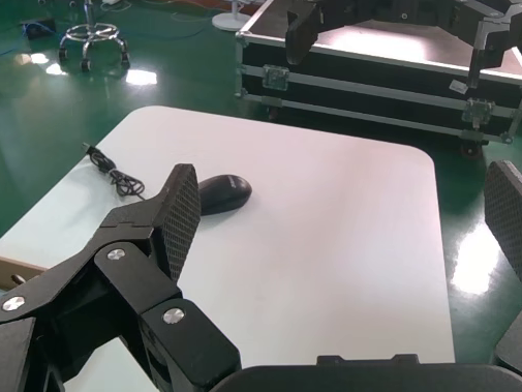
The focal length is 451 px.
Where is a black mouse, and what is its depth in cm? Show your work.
Position in the image: (225, 194)
Opposite edges: (222, 175), (227, 211)
Apparent size = sqrt((227 - 222)^2 + (211 - 175)^2) = 36 px
True size ≈ 5.2 cm
Distance = focal length * true size / apparent size = 451 * 5.2 / 36 = 65.1 cm
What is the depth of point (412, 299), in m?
0.539
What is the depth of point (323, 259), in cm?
58.4
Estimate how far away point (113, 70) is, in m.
2.555
